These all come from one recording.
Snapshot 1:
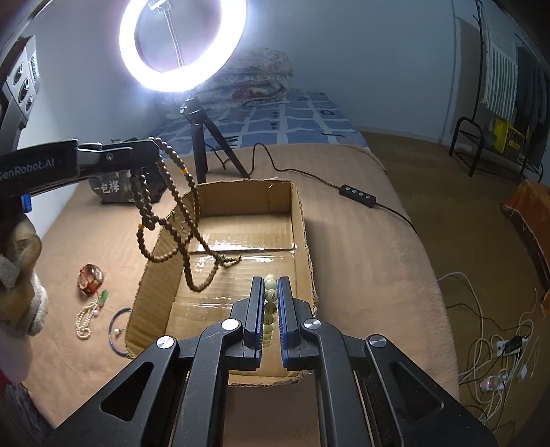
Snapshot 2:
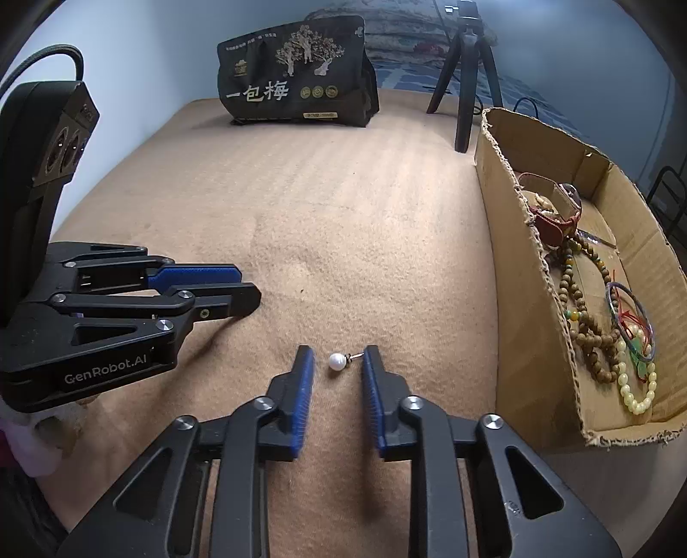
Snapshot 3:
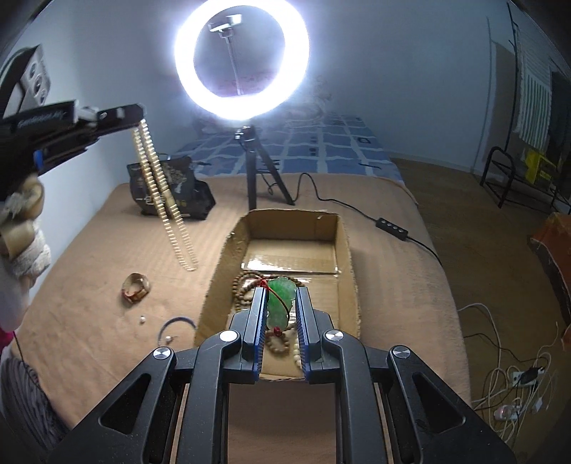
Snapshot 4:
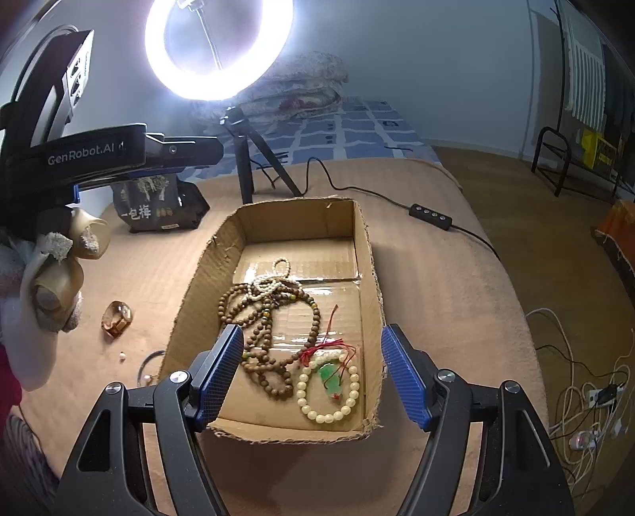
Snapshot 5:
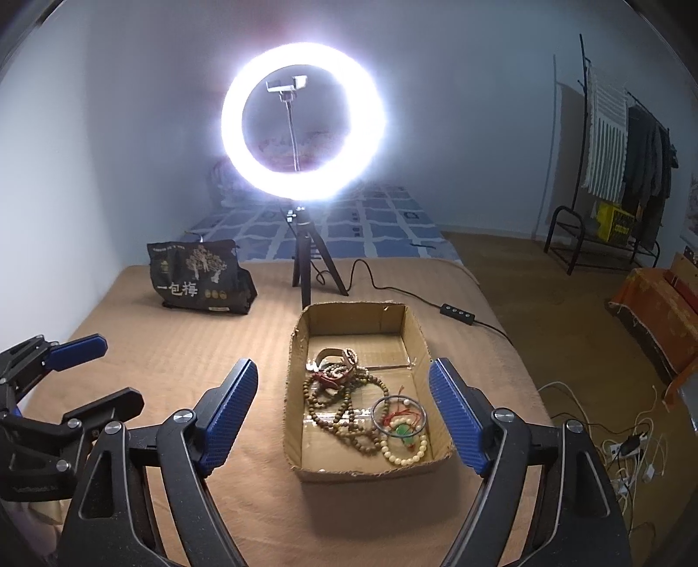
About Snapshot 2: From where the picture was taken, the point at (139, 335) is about 6.9 cm away.
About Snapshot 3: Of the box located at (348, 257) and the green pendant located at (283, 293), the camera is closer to the green pendant.
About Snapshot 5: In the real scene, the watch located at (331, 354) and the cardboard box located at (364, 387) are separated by 6.8 cm, point to point.
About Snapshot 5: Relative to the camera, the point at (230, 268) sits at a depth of 45.4 cm.
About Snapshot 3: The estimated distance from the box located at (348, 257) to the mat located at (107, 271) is 48.3 cm.
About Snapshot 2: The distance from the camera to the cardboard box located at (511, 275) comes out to 10.7 cm.
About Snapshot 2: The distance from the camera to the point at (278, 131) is 29.2 cm.
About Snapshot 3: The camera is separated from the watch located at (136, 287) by 33.9 cm.
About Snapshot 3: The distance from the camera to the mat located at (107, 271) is 36.9 cm.
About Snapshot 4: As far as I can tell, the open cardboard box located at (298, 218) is 31.6 cm from the camera.
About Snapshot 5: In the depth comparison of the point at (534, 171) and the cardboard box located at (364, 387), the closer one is the cardboard box located at (364, 387).
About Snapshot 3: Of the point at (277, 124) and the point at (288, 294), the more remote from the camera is the point at (277, 124).
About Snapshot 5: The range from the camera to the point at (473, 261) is 139.7 cm.
